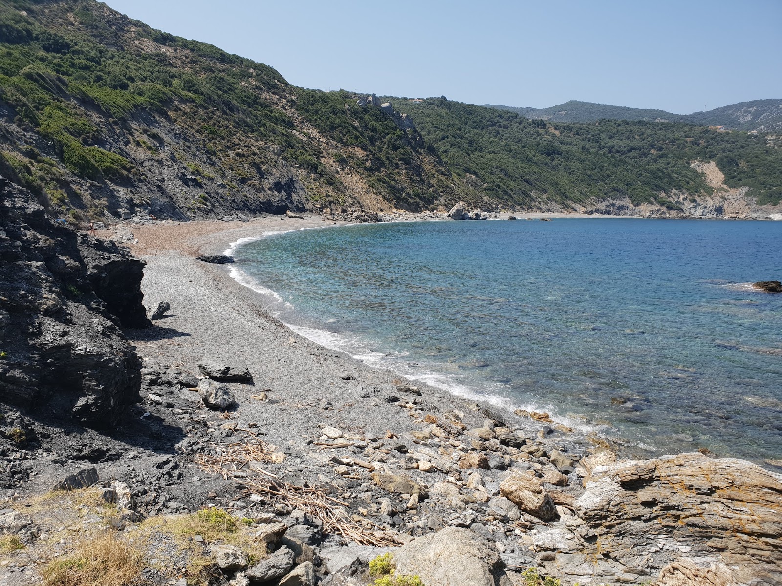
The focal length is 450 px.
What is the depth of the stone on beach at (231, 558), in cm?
453.1
